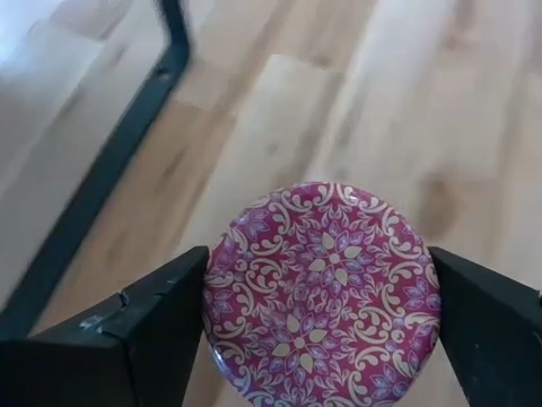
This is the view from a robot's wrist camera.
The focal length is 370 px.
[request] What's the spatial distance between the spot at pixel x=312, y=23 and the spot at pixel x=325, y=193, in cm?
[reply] ~14.7 cm.
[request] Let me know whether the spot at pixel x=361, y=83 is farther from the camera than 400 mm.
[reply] No.
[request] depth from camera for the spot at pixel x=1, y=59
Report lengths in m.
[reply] ~0.196 m.
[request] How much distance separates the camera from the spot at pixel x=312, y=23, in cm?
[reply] ~20.3 cm.
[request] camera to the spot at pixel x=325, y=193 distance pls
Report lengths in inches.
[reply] ~3.7 in.
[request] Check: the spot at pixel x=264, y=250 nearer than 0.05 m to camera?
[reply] No.
